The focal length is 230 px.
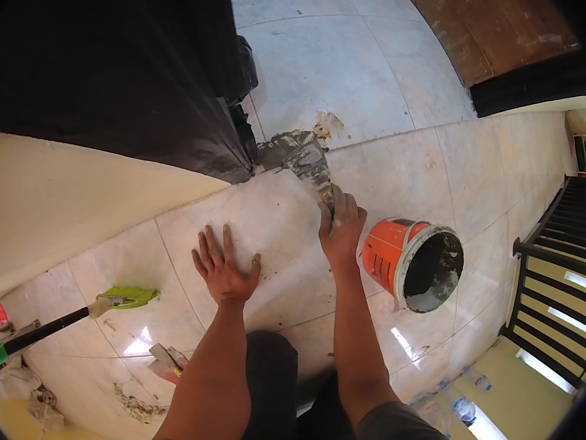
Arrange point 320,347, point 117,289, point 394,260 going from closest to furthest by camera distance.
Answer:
point 394,260, point 117,289, point 320,347

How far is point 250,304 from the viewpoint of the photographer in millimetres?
523

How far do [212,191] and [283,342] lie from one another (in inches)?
15.18

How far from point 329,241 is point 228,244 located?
8.52 inches

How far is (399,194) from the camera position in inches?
21.21

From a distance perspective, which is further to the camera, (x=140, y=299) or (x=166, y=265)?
(x=166, y=265)

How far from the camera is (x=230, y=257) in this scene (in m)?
0.477

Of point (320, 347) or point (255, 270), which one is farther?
point (320, 347)

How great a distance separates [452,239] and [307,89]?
0.468 metres

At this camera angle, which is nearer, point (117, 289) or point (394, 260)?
point (394, 260)

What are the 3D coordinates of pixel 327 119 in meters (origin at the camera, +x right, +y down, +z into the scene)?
(0.081, -0.228, 0.478)

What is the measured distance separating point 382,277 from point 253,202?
1.068 feet

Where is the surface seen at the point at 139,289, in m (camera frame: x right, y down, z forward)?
(-0.391, 0.180, 0.462)

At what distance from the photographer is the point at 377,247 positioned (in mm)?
475

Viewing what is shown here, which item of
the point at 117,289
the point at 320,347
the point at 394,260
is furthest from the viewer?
the point at 320,347

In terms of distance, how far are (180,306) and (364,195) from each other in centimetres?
53.8

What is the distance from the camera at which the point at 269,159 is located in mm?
478

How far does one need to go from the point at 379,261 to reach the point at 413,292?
14.3 cm

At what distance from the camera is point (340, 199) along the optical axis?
1.392 ft

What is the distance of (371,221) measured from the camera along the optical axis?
54.1 centimetres

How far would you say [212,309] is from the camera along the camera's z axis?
513mm

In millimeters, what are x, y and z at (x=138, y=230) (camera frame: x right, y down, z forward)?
(-374, 27, 457)

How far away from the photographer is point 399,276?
1.218ft
